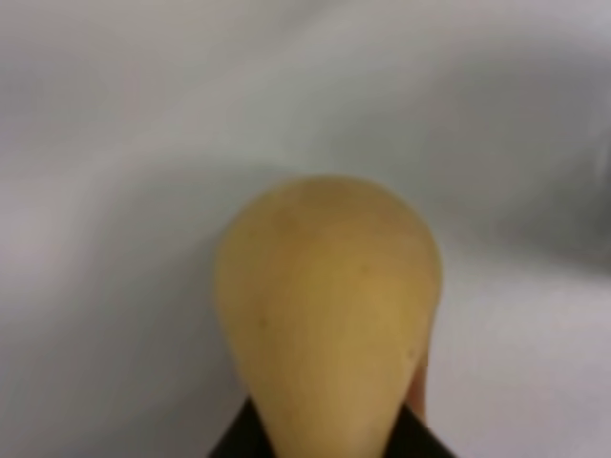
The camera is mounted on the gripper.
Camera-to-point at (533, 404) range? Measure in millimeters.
The depth is 129 mm.
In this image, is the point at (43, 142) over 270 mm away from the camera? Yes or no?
no
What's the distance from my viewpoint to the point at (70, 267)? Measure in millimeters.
About 118 mm.
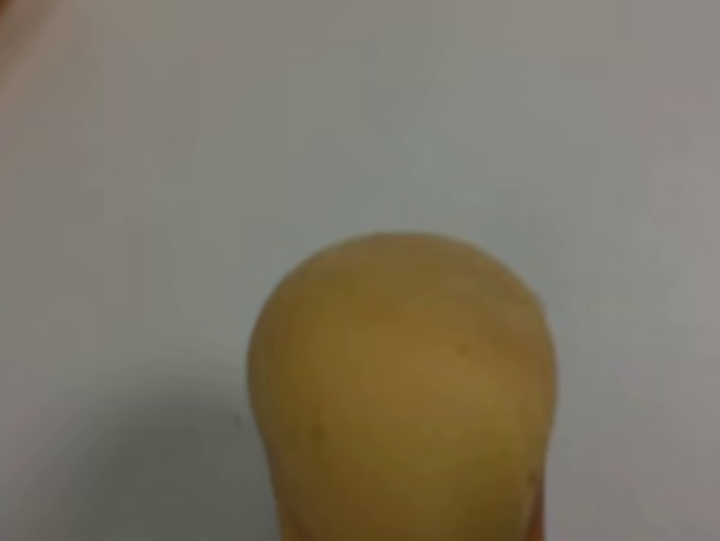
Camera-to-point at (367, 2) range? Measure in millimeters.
The depth is 211 mm.
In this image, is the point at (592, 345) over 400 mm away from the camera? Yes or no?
no
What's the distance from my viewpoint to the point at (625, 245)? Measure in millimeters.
About 196 mm.
